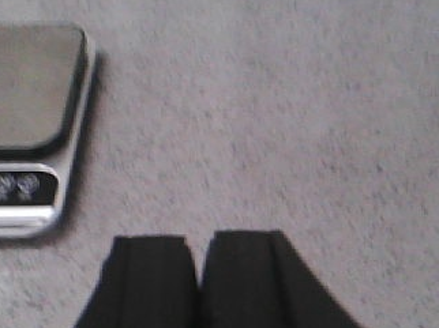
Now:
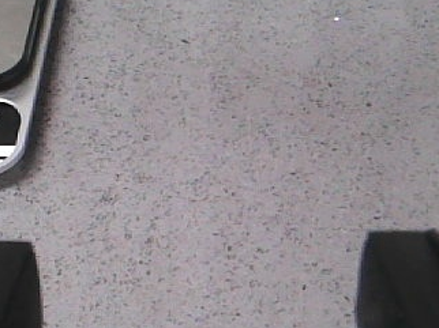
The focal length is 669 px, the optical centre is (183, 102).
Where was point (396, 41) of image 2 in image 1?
[403, 111]
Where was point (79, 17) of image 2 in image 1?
[111, 94]
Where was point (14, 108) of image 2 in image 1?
[52, 174]
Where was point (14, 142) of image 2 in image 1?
[52, 205]
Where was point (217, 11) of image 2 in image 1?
[236, 87]
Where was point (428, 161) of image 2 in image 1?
[437, 219]
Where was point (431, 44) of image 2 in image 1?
[436, 113]
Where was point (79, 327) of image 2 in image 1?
out of view
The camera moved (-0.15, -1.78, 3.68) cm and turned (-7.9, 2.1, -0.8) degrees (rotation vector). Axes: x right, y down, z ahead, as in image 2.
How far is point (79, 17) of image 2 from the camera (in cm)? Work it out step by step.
Match in image 1: (111, 94)
Lens distortion: small
Without the rotation = (111, 94) rotated by (7.9, -2.1, 0.8) degrees = (86, 0)
Parallax in y = 0 - 17 = -17 px
Pixels from centre = 0 - 102 = -102 px
Depth = (focal length * move down - pixels from centre * move ahead) / parallax = (669 * (-1.78) - (-102) * 3.68) / (-17) = (-1190.82 - (-375.36)) / (-17) = -815.46 / (-17) = 48.0 cm
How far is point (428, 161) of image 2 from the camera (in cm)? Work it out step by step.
Match in image 1: (437, 219)
Lens distortion: small
Without the rotation = (437, 219) rotated by (7.9, -2.1, 0.8) degrees = (405, 128)
Parallax in y = 128 - 161 = -33 px
Pixels from centre = 128 - 102 = 26 px
Depth = (focal length * move down - pixels from centre * move ahead) / parallax = (669 * (-1.78) - 26 * 3.68) / (-33) = (-1190.82 - 95.68) / (-33) = -1286.5 / (-33) = 39.0 cm
